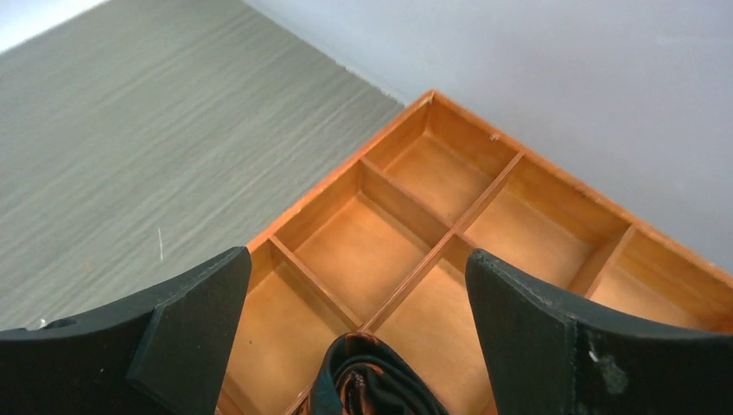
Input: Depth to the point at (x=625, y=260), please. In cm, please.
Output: 26.0cm
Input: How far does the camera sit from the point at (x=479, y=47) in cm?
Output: 27.8cm
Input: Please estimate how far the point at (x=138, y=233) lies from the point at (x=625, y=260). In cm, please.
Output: 36.1cm
